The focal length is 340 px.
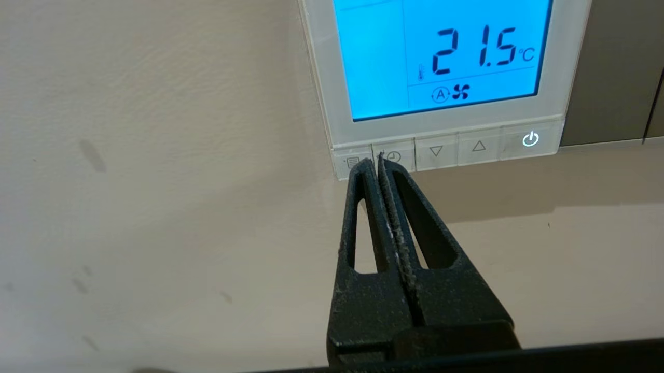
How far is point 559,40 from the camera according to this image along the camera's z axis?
10.0 cm

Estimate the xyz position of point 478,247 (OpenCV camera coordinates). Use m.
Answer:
(0.072, 0.030, 0.167)

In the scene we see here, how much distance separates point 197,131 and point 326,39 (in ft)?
0.227

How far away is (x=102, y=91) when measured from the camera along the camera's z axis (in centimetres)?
13.1

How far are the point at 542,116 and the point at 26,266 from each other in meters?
0.269

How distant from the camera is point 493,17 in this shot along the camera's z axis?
9.8cm

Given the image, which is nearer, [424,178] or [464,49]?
[464,49]

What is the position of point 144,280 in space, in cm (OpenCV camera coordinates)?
(-11.1, 5.4, 19.3)

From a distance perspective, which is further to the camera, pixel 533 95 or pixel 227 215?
pixel 227 215

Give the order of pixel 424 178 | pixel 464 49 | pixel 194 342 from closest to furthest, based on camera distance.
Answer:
pixel 464 49, pixel 424 178, pixel 194 342

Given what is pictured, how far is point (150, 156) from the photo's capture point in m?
0.146

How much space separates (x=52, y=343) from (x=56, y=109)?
194mm

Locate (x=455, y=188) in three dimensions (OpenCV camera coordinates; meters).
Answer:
(0.054, 0.000, 0.149)

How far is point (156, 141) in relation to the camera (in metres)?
0.142

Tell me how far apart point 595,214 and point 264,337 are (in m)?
0.199

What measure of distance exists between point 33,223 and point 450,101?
21.0cm

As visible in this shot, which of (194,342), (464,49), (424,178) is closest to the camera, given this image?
(464,49)

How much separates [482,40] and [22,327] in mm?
318

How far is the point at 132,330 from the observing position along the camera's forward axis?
0.726ft

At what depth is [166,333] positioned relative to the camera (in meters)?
0.221

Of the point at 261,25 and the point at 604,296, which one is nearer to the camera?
the point at 261,25

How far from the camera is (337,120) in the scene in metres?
0.117

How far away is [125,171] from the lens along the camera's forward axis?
0.496 feet
